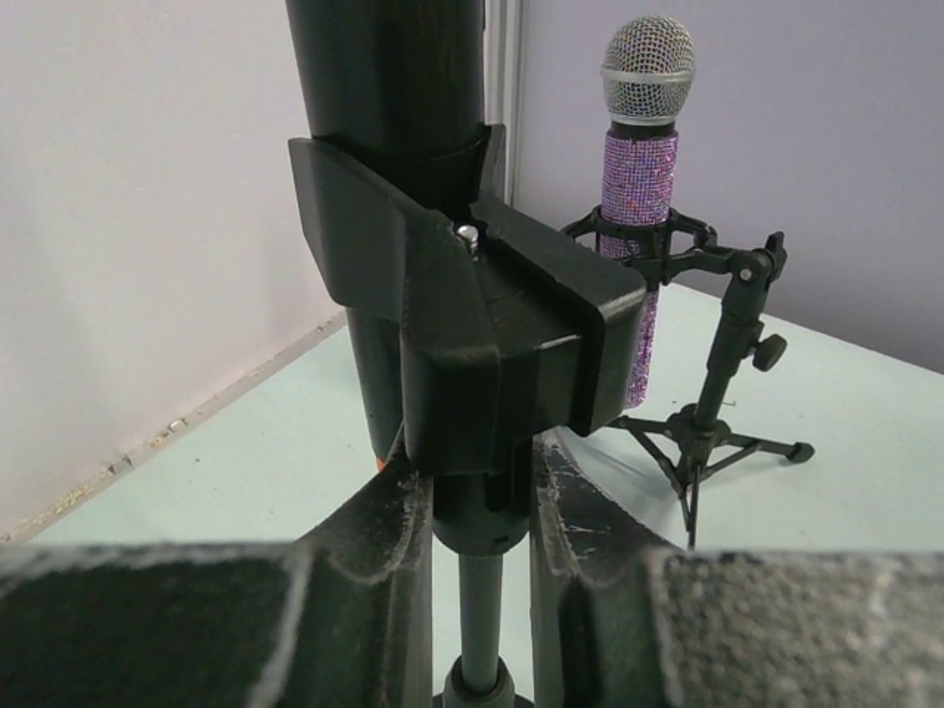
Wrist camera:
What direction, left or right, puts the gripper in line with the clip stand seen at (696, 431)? right
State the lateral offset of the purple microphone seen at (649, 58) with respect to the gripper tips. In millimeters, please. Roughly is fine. 80 millimeters to the right
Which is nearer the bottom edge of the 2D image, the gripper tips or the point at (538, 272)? the gripper tips
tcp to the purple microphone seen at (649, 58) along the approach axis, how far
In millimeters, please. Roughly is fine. 248 millimeters
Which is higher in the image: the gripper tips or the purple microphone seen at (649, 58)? the purple microphone seen at (649, 58)
